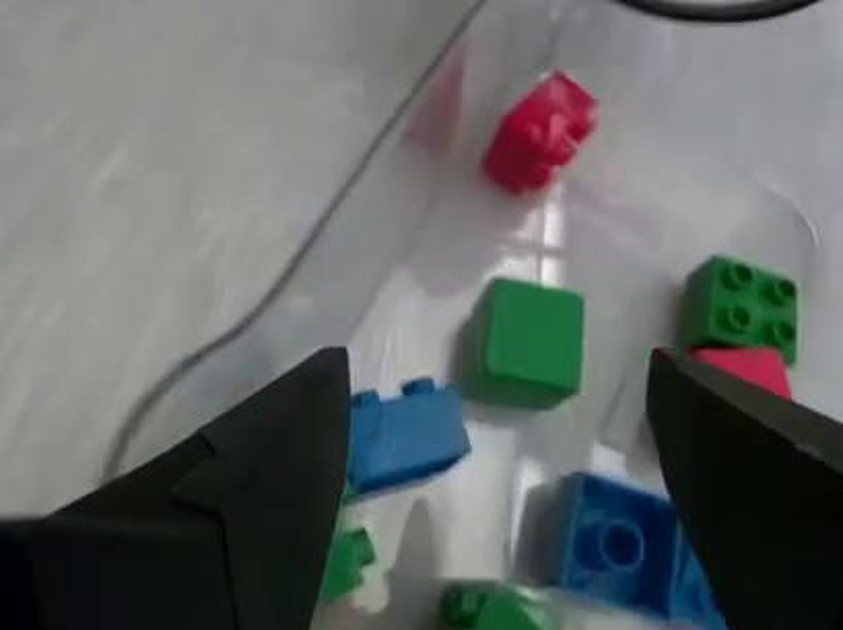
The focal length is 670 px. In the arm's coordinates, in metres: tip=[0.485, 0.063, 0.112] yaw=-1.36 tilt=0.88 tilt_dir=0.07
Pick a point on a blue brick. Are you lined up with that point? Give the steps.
Blue brick: at (405, 431)
Spot straight below the gripper: (413, 492)
Error right in the picture ≈ -0.005 m
Error up in the picture ≈ 0.012 m
Picture right, in the arm's axes = (cos(yaw), sin(yaw)) = (cos(-1.36), sin(-1.36)) = (0.209, -0.978)
Picture up, in the arm's axes = (-sin(yaw), cos(yaw)) = (0.978, 0.209)
Move = error right × picture right + error up × picture up = -0.005 × (0.209, -0.978) + 0.012 × (0.978, 0.209) = (0.011, 0.007) m
New position = tip + move = (0.485, 0.063) + (0.011, 0.007) = (0.496, 0.070) m
Distance to move = √(0.011² + 0.007²) = 0.013 m
Lined up (within 0.02 m)? 0.013 < 0.02, so yes
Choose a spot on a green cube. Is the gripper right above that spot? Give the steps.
Green cube: at (530, 338)
Spot straight below the gripper: (413, 492)
Error right in the picture ≈ 0.034 m
Error up in the picture ≈ 0.046 m
Picture right, in the arm's axes = (cos(yaw), sin(yaw)) = (cos(-1.36), sin(-1.36)) = (0.209, -0.978)
Picture up, in the arm's axes = (-sin(yaw), cos(yaw)) = (0.978, 0.209)
Move = error right × picture right + error up × picture up = 0.034 × (0.209, -0.978) + 0.046 × (0.978, 0.209) = (0.052, -0.024) m
New position = tip + move = (0.485, 0.063) + (0.052, -0.024) = (0.537, 0.039) m
Distance to move = √(0.052² + (-0.024)²) = 0.057 m
Lined up (within 0.02 m)? 0.057 ≥ 0.02, so no
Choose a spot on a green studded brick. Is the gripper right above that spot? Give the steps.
Green studded brick: at (743, 303)
Spot straight below the gripper: (413, 492)
Error right in the picture ≈ 0.111 m
Error up in the picture ≈ 0.065 m
Picture right, in the arm's axes = (cos(yaw), sin(yaw)) = (cos(-1.36), sin(-1.36)) = (0.209, -0.978)
Picture up, in the arm's axes = (-sin(yaw), cos(yaw)) = (0.978, 0.209)
Move = error right × picture right + error up × picture up = 0.111 × (0.209, -0.978) + 0.065 × (0.978, 0.209) = (0.087, -0.095) m
New position = tip + move = (0.485, 0.063) + (0.087, -0.095) = (0.572, -0.032) m
Distance to move = √(0.087² + (-0.095)²) = 0.129 m
Lined up (within 0.02 m)? 0.129 ≥ 0.02, so no
